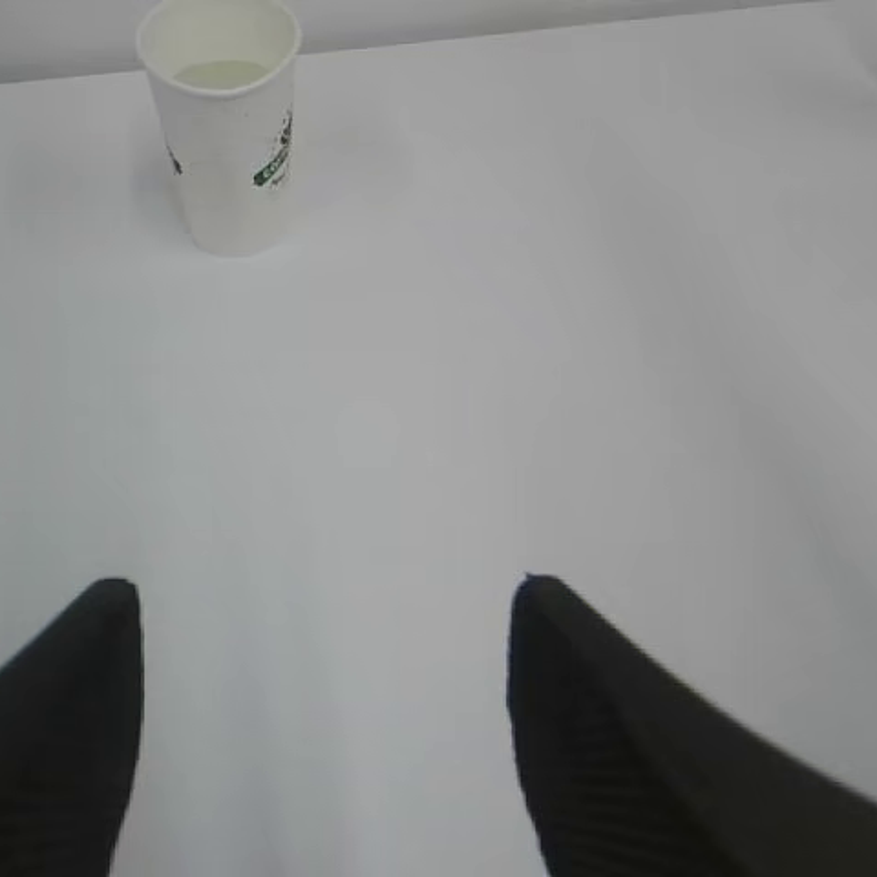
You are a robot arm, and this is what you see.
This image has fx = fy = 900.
in-hand camera vertical offset from the gripper axis to the paper cup seen at (218, 55): 76 mm up
the paper cup seen at (218, 55) lateral displacement from the jaws: 53 mm to the left
TCP to the paper cup seen at (218, 55) along tool axis: 413 mm
